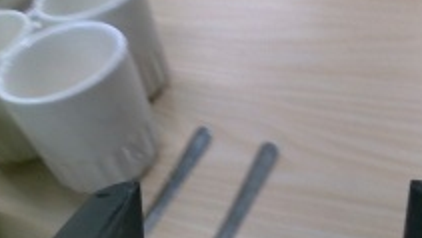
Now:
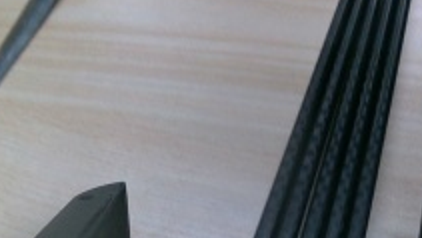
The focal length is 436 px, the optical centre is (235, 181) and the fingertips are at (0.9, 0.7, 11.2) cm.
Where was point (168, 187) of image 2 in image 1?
out of view
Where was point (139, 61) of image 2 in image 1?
[341, 221]
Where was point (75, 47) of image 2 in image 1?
[290, 205]
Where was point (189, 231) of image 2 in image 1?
out of view
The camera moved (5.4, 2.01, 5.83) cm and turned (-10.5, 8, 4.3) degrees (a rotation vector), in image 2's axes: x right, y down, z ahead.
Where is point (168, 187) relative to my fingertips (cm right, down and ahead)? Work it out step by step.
In image 1: out of view, so can't triangulate
Estimated depth ≈ 12.5 cm
Right of the camera = (x - centre x) * depth / focal length = (168 - 235) * 12.5 / 436 = -1.9 cm
Down from the camera = (y - centre y) * depth / focal length = (187 - 181) * 12.5 / 436 = 0.2 cm
Offset = (right, down, depth) - fingertips = (-1.9, 0.2, 12.5) - (0.9, 0.7, 11.2) = (-2.8, -0.5, 1.3) cm
Would the fingertips close on that exact spot? maybe
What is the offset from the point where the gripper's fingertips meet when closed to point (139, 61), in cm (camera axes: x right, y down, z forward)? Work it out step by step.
In image 1: (341, 221)
Lens distortion: small
With the camera's turn undone = (341, 221) rotated by (10.5, -8, -4.3) degrees = (278, 135)
Parallax in x = 278 - 139 = 139 px
Pixels from centre = 278 - 235 = 43 px
Depth = (focal length * move right - pixels from centre * move ahead) / parallax = (436 * 5.4 - 43 * 5.83) / 139 = (2354.4 - 250.69) / 139 = 2103.71 / 139 = 15.1 cm
Right of the camera = (x - centre x) * depth / focal length = (139 - 235) * 15.1 / 436 = -3.3 cm
Down from the camera = (y - centre y) * depth / focal length = (61 - 181) * 15.1 / 436 = -4.2 cm
Offset = (right, down, depth) - fingertips = (-3.3, -4.2, 15.1) - (0.9, 0.7, 11.2) = (-4.2, -4.9, 3.9) cm
Would the fingertips close on that exact spot? no
